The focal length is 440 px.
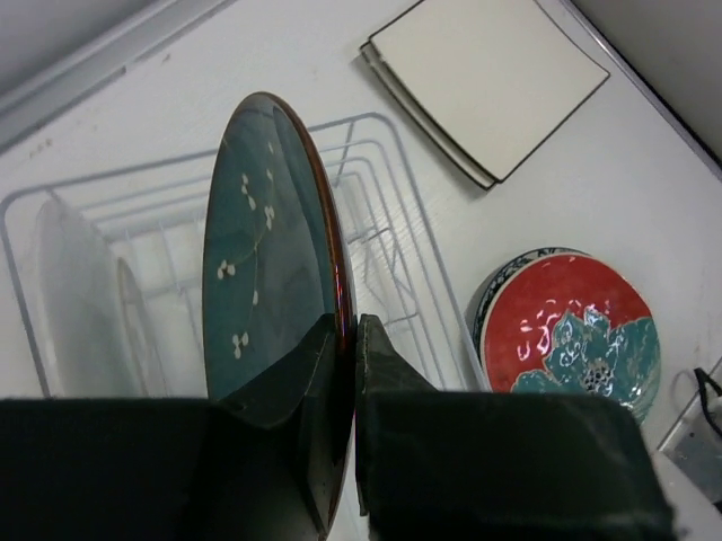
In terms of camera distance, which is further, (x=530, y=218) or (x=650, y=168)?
(x=650, y=168)

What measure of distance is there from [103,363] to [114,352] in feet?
0.049

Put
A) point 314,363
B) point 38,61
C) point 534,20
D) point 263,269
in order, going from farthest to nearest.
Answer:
point 534,20
point 38,61
point 263,269
point 314,363

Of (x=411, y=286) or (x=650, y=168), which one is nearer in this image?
(x=411, y=286)

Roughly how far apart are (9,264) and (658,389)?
689 mm

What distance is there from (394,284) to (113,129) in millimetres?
319

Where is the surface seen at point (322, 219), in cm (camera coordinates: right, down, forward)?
(-1.3, -1.8, 13.9)

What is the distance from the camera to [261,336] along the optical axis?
0.199 meters

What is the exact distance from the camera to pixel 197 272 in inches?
16.75

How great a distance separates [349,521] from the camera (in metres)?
0.422

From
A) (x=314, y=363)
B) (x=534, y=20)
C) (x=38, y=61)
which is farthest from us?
(x=534, y=20)

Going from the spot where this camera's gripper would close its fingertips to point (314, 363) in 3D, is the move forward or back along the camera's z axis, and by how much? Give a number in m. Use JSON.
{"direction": "back", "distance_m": 0.050}

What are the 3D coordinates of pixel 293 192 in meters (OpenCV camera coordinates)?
(-0.025, -0.031, 0.160)

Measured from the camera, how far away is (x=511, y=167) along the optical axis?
48.0 centimetres

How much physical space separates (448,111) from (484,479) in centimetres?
49.3

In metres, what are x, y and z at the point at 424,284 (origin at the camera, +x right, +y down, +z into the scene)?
(0.065, 0.008, 0.471)

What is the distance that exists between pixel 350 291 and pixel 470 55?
1.508ft

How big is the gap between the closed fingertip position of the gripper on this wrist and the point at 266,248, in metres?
0.060

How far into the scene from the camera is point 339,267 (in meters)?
0.132

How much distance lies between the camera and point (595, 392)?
0.468 m

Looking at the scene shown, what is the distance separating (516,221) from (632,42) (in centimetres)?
33.9

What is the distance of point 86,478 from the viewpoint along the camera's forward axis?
3.1 cm

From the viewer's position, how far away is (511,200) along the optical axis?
506mm

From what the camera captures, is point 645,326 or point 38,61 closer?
point 38,61

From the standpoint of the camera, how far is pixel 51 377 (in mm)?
195

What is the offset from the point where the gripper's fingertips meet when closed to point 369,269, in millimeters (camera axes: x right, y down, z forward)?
(11, -23, 311)

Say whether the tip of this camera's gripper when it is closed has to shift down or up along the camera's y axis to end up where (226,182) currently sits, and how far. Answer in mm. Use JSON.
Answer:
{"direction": "up", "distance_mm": 63}
